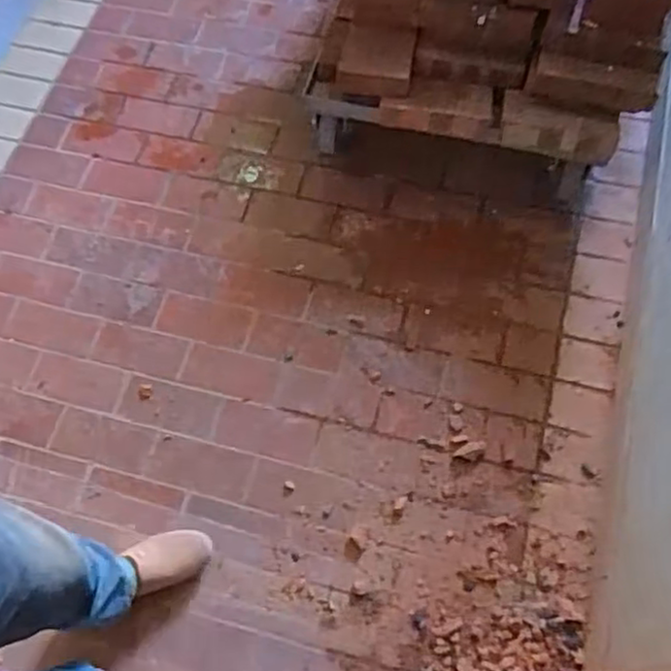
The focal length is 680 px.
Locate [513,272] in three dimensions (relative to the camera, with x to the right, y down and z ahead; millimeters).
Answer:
(364, -127, 1470)

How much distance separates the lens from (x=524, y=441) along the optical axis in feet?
4.24

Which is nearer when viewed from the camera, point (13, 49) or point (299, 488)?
point (299, 488)

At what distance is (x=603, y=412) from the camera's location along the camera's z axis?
51.91 inches

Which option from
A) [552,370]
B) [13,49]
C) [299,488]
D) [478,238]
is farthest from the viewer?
[13,49]

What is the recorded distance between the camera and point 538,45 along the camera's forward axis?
1335mm

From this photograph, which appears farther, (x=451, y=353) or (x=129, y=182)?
(x=129, y=182)

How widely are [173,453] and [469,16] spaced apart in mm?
989

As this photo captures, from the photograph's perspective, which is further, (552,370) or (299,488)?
(552,370)

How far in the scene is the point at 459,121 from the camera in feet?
4.44

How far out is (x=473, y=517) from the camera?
121.8cm

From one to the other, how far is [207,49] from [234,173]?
0.38 meters

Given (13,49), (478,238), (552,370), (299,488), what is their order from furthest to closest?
(13,49), (478,238), (552,370), (299,488)

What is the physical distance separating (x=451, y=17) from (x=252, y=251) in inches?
22.96

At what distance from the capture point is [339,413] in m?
1.31

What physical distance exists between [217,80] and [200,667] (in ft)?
4.33

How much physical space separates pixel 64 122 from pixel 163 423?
79.4 cm

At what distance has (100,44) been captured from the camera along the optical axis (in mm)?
1683

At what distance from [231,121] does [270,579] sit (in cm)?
105.7

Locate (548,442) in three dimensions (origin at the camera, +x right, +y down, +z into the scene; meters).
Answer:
(0.391, 0.201, 1.294)

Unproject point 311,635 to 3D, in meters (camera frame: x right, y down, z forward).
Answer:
(-0.042, 0.511, 1.128)

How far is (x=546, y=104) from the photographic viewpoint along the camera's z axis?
1.37 metres

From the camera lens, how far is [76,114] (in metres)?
1.61
